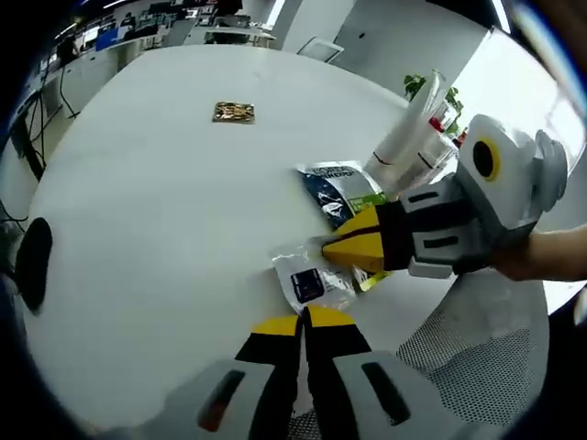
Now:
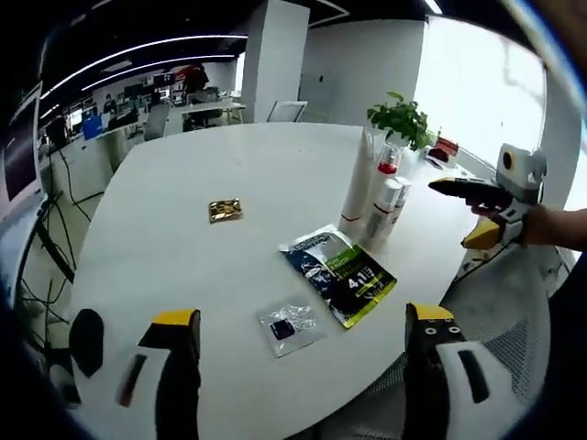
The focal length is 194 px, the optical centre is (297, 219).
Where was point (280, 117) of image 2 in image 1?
[311, 54]
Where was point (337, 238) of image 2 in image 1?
[363, 178]
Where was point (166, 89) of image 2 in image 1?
[194, 9]
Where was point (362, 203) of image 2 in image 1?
[403, 148]
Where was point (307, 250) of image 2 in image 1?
[328, 179]
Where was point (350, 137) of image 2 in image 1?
[383, 95]
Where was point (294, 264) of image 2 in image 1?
[311, 190]
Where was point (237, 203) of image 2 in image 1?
[250, 108]
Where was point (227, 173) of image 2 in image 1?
[246, 81]
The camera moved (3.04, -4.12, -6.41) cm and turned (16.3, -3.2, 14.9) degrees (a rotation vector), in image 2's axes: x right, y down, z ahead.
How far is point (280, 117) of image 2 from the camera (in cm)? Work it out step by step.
In image 1: (311, 54)
Lens distortion: too large to triangulate
Depth ≈ 126.4 cm
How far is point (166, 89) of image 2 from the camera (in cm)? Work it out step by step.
In image 1: (194, 9)
Lens distortion: too large to triangulate
Depth ≈ 305.0 cm
